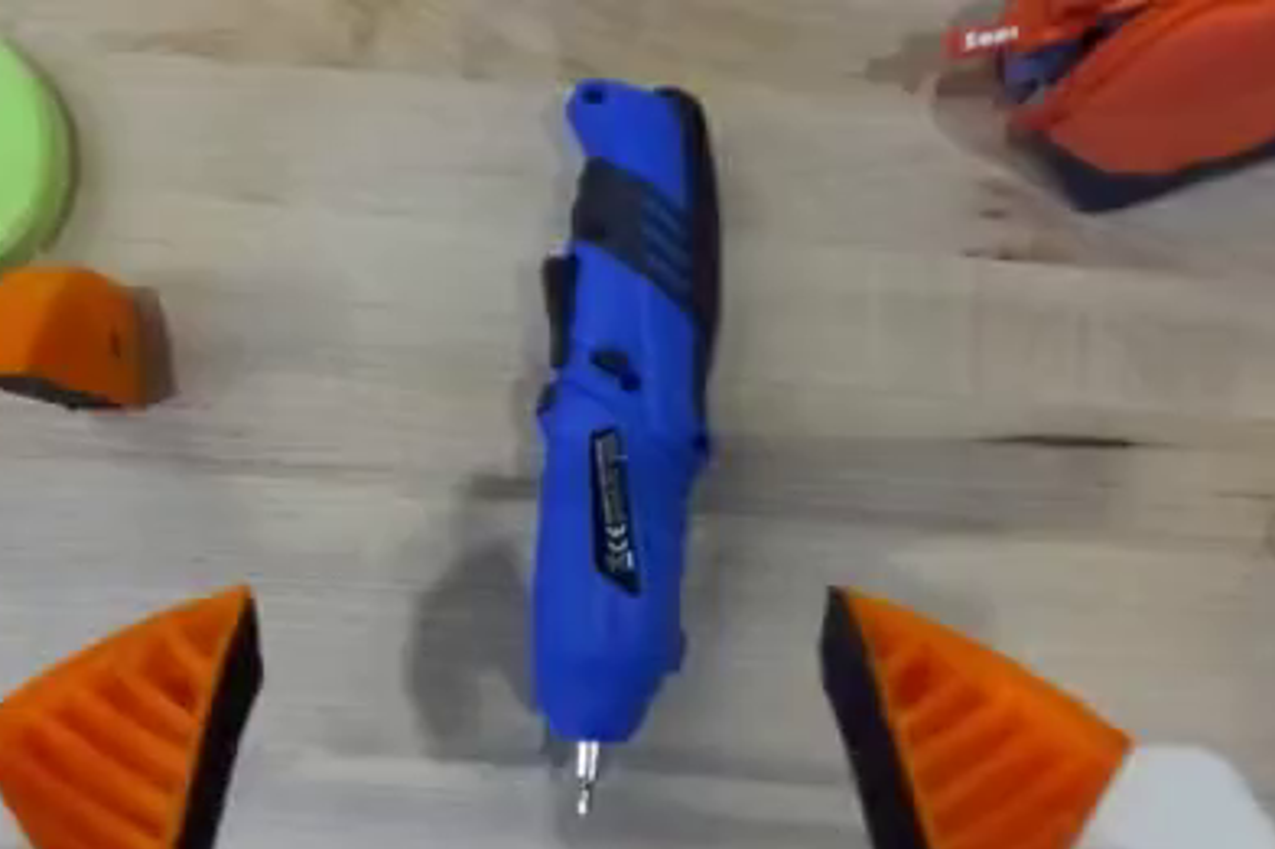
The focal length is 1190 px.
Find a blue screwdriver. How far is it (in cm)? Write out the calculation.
Position in the image: (635, 271)
Edges: (611, 744), (641, 88)
Apparent size = sqrt((641 - 611)**2 + (744 - 88)**2) = 657 px
True size ~ 19.9 cm
Depth = focal length * true size / apparent size = 1190 * 19.9 / 657 = 36.0 cm
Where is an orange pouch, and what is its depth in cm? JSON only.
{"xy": [1169, 92], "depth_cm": 32.5}
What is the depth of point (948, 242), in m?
0.39
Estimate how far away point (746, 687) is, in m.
0.40
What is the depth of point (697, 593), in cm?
39.8
